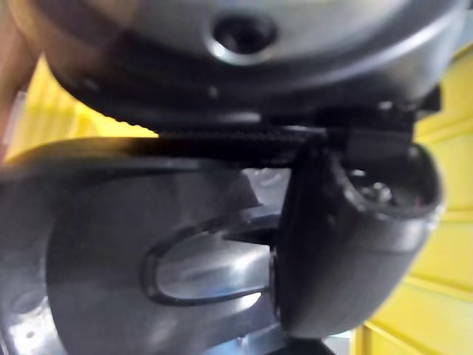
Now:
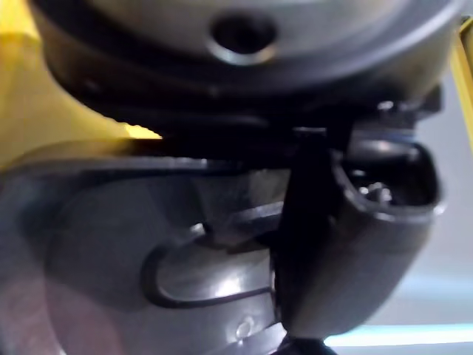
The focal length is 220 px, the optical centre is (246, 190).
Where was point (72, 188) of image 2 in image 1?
on the gripper
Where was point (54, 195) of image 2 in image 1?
on the gripper
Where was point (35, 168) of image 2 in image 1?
on the gripper
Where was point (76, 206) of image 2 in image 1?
on the gripper
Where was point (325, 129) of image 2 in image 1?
on the gripper
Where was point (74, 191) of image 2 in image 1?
on the gripper
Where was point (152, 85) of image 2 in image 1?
on the gripper
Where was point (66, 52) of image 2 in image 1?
on the gripper
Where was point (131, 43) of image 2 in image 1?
on the gripper
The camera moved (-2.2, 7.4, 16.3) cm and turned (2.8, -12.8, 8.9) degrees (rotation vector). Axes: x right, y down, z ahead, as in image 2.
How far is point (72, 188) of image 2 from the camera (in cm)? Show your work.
Match in image 1: it moves with the camera, so can't triangulate
Estimated depth ≈ 6.3 cm
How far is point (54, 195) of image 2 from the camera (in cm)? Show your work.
Match in image 1: it moves with the camera, so can't triangulate
Estimated depth ≈ 6.2 cm
